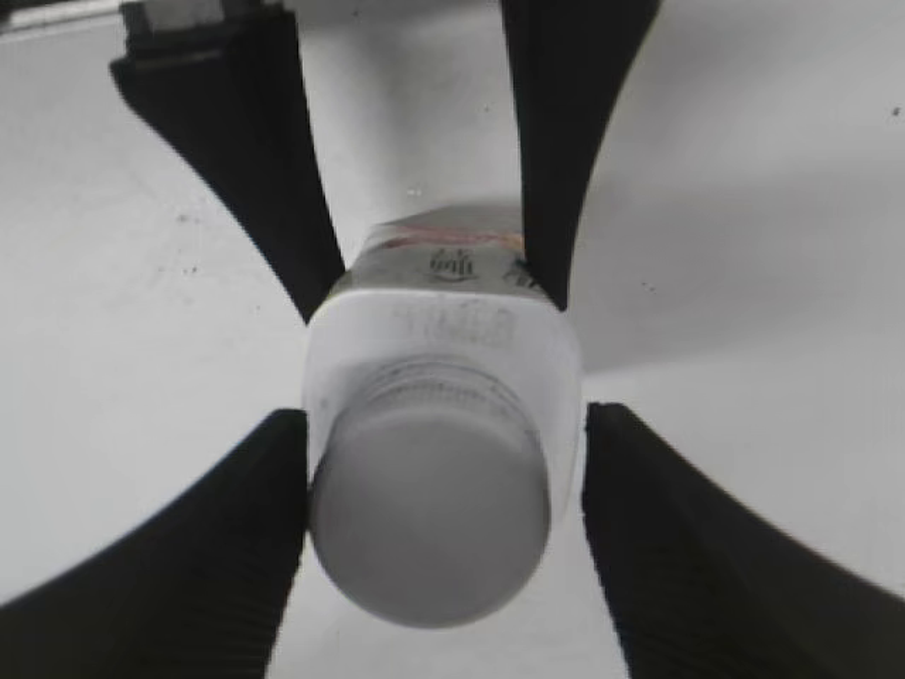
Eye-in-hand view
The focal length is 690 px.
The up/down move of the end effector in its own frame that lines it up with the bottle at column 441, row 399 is 16 millimetres up.
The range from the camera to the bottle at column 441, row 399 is 108 millimetres.
